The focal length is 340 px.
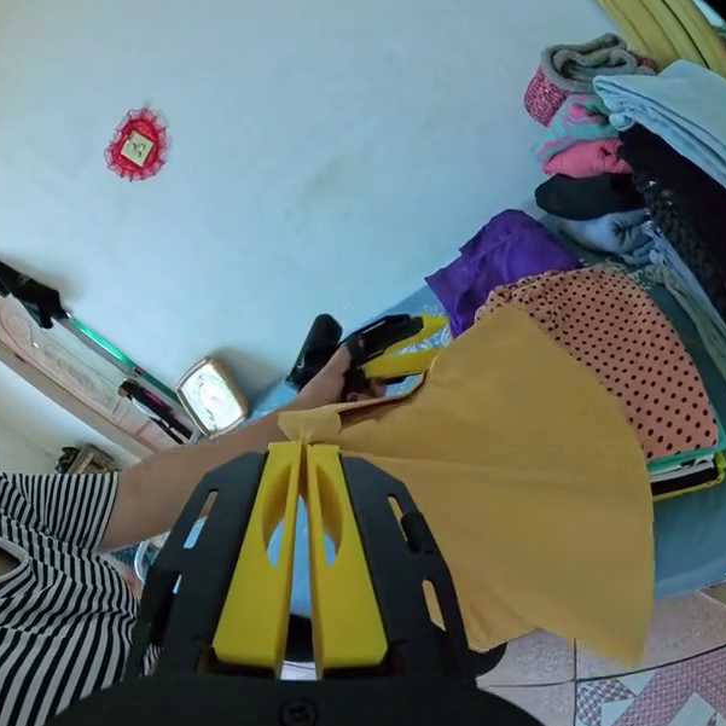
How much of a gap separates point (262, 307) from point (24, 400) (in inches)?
104.70

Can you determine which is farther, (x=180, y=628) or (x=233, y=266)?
(x=233, y=266)

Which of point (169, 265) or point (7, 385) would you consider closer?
point (169, 265)

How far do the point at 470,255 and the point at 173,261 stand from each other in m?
1.197

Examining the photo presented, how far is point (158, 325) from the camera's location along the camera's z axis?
5.139 ft

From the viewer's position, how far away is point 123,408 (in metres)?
2.066

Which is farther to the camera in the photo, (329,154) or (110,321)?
(110,321)

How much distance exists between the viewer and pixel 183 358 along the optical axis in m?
1.707

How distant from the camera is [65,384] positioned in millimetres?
1975

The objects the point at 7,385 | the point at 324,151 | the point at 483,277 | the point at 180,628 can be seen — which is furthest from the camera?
the point at 7,385

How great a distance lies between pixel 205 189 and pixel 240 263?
13.33 inches

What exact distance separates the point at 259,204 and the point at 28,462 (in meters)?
3.688

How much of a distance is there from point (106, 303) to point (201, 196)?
0.840 m

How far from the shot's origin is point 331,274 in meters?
1.365

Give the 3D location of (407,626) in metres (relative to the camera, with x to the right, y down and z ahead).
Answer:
(0.011, 0.051, 0.054)

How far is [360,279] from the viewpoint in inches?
53.81

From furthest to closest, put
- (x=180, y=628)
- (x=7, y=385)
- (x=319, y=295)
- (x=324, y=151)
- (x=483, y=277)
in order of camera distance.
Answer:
(x=7, y=385)
(x=319, y=295)
(x=324, y=151)
(x=483, y=277)
(x=180, y=628)

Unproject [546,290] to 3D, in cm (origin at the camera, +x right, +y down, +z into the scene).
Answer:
(30.1, -13.1, 53.2)

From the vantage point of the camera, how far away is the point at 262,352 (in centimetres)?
164.5

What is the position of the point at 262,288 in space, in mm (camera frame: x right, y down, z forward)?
(-414, -333, 1421)

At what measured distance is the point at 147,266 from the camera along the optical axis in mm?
1356

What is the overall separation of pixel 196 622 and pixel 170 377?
2.073 meters

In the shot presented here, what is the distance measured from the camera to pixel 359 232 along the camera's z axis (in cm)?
124.5
